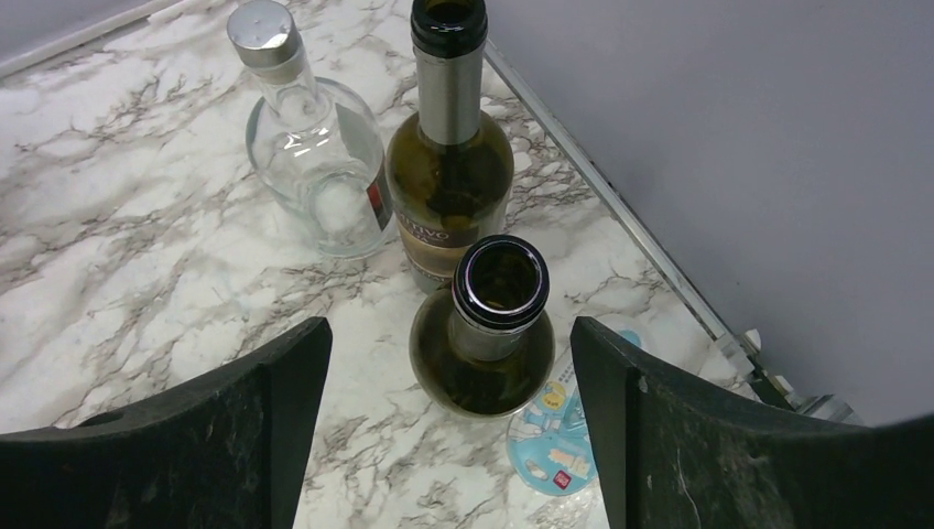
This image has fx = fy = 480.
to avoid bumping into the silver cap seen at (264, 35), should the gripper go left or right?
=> Right.
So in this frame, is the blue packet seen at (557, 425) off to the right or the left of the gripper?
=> Right.
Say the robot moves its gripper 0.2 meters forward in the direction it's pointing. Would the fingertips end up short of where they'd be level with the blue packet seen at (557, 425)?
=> No.
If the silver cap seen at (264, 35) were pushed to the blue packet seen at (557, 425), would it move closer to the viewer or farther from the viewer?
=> Farther.
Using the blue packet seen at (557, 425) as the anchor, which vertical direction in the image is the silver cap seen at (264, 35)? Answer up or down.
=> Up.
